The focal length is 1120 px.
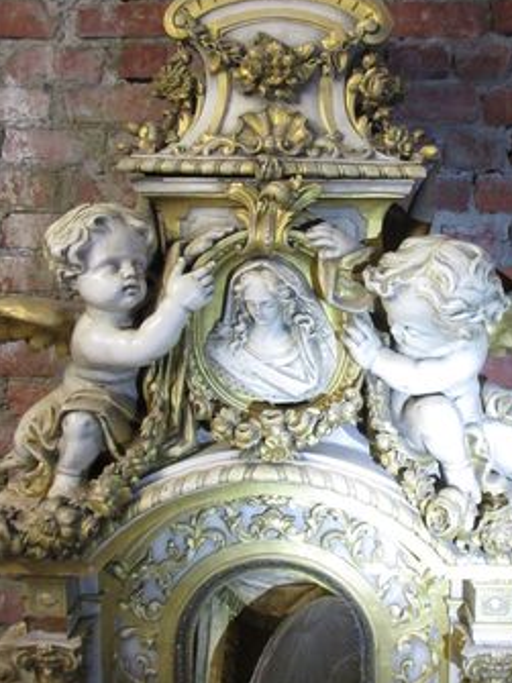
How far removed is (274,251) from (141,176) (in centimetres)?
26

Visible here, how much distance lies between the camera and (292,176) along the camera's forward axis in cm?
183

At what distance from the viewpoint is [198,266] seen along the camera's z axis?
1852mm

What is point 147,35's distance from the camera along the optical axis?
96.2 inches

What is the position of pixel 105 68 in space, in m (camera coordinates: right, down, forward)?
(-0.33, -0.61, 2.47)

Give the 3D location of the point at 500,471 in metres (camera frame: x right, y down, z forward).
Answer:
(0.42, 0.22, 1.92)

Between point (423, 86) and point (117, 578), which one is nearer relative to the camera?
point (117, 578)

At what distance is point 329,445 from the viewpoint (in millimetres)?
1968

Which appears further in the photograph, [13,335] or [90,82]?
[90,82]

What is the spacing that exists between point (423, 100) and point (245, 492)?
3.24ft

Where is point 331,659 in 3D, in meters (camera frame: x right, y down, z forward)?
(0.13, 0.55, 1.98)

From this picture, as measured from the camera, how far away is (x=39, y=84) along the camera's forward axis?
2.47 metres

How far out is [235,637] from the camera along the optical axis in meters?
2.11

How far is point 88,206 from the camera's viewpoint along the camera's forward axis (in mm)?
1873

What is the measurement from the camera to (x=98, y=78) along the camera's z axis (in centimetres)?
247

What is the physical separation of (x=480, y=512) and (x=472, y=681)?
0.29 metres

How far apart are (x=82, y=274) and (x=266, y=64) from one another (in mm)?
461

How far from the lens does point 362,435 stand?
6.51ft

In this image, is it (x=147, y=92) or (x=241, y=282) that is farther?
(x=147, y=92)

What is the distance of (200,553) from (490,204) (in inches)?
39.3

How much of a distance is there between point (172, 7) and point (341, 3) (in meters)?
0.28
